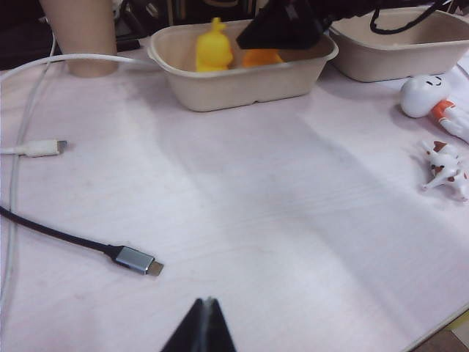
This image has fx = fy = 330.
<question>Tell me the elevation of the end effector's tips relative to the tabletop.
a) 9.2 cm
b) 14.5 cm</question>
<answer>a</answer>
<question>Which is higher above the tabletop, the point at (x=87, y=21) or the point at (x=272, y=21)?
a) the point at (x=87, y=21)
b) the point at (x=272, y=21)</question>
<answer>b</answer>
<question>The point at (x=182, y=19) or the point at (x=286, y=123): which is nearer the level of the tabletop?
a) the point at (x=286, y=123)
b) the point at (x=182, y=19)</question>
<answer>a</answer>
